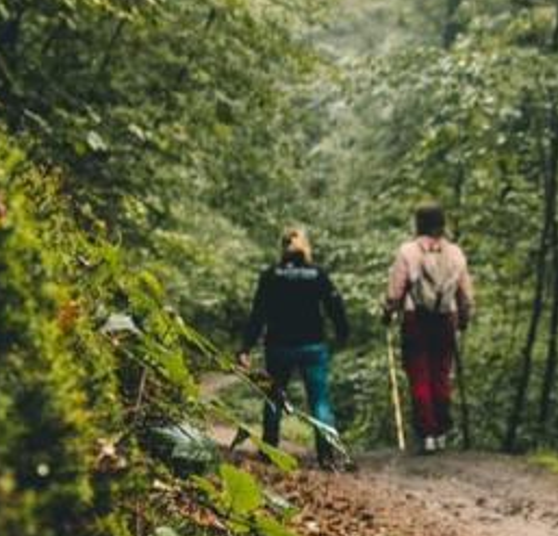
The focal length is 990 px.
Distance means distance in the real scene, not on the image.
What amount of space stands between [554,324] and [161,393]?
10283mm

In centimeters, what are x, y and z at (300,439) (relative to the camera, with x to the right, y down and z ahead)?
(35, 263, 1574)

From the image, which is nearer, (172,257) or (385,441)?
(172,257)

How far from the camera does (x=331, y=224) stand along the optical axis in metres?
17.9

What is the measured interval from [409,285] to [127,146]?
14.1ft

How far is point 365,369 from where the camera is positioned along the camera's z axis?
15.0 m

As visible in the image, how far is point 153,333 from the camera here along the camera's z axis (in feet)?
10.5

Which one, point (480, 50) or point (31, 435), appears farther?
point (480, 50)

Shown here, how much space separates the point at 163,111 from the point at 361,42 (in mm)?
20528

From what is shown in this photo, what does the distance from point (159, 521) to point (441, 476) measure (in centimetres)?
784

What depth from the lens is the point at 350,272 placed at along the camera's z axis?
50.0ft

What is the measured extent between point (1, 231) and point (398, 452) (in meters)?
10.1

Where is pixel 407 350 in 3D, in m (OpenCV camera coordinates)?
(1.43, 0.90, 11.11)

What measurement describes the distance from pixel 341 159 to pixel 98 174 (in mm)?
12119

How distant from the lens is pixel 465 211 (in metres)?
14.4

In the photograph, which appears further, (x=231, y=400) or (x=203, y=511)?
(x=231, y=400)

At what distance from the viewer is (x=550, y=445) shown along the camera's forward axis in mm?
12715

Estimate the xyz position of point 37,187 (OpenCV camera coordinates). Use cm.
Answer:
(-70, -24, 291)

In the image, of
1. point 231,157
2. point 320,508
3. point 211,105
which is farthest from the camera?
point 231,157

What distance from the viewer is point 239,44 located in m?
9.14

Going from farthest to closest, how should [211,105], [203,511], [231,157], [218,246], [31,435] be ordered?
1. [218,246]
2. [231,157]
3. [211,105]
4. [203,511]
5. [31,435]

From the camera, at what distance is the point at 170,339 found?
3.10m

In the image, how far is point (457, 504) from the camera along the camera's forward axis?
878 centimetres
